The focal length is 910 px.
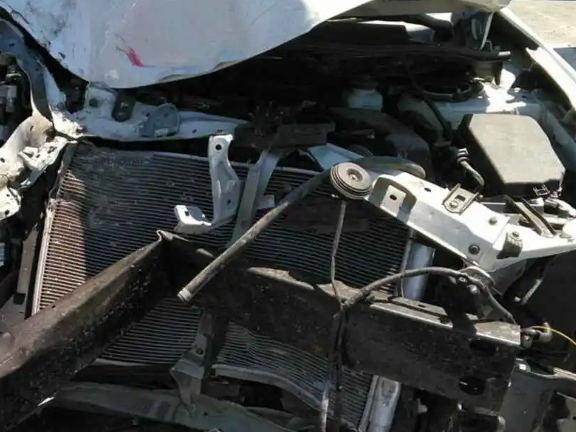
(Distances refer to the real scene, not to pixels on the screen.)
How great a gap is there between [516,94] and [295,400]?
1203 millimetres

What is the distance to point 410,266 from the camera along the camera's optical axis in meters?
2.10

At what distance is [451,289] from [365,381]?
0.30 m

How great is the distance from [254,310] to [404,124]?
2.65ft

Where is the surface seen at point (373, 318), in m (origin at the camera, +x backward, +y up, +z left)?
(-1.88, -0.21, -0.17)

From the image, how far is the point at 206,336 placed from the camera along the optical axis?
212 centimetres

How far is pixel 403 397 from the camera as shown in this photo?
81.5 inches

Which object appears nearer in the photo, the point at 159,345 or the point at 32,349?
the point at 32,349

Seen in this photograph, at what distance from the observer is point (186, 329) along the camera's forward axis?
2.19 meters

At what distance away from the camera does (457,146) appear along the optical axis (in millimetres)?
2456

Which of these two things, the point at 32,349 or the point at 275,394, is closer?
the point at 32,349

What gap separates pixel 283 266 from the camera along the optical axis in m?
2.10

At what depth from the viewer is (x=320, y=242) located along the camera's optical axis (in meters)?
2.12

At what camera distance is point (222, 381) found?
219 centimetres

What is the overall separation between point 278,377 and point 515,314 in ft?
1.92

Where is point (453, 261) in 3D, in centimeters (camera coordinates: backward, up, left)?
(-208, -10, -36)

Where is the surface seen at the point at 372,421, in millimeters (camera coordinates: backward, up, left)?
(-2062, -453, -180)

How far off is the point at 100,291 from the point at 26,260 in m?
0.34

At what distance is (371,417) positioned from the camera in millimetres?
2062

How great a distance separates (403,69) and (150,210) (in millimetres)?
884

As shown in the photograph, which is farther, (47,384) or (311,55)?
(311,55)
